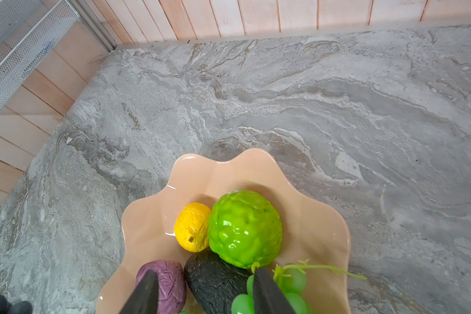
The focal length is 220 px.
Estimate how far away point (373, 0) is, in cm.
34.1
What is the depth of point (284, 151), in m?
0.303
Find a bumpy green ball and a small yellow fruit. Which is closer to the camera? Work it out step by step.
Bumpy green ball: at (245, 224), depth ≈ 19.7 cm
Small yellow fruit: at (190, 227), depth ≈ 23.8 cm
Depths: 19.7 < 23.8
Closer: bumpy green ball
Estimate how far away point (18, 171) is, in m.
0.638
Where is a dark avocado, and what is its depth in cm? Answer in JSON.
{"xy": [216, 281], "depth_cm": 21.0}
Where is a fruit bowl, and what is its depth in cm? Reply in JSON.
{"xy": [316, 239], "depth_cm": 20.1}
